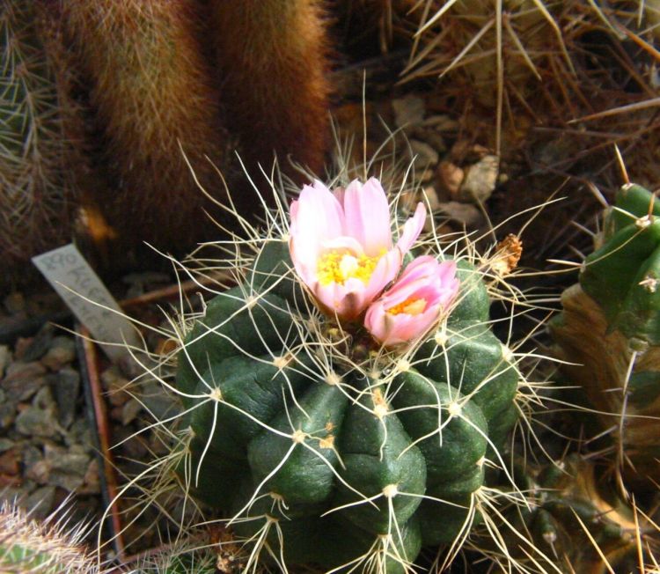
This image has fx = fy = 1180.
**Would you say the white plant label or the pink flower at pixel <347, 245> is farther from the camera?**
white plant label

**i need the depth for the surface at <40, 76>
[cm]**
41.4

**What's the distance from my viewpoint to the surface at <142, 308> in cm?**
45.4

